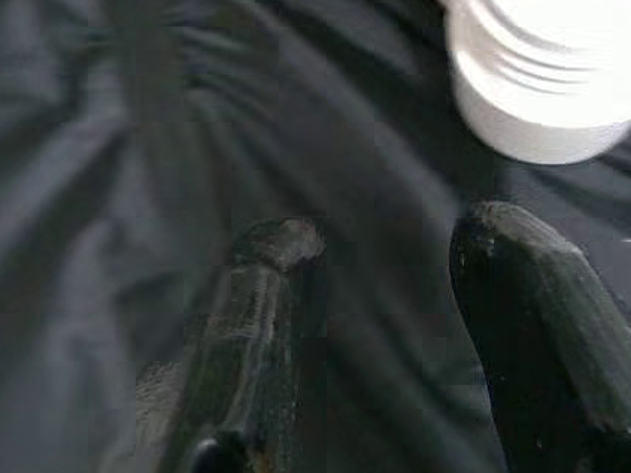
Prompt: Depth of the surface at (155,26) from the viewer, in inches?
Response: The distance between the lens and the surface at (155,26) is 8.8 in.

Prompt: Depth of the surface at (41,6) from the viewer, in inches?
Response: The distance between the lens and the surface at (41,6) is 9.4 in.

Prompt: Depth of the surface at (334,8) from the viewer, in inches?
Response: The distance between the lens and the surface at (334,8) is 8.0 in.

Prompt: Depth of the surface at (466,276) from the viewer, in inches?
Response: The distance between the lens and the surface at (466,276) is 3.7 in.

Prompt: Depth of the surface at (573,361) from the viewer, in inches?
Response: The distance between the lens and the surface at (573,361) is 2.5 in.

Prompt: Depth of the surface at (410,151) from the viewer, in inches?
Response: The distance between the lens and the surface at (410,151) is 7.1 in.

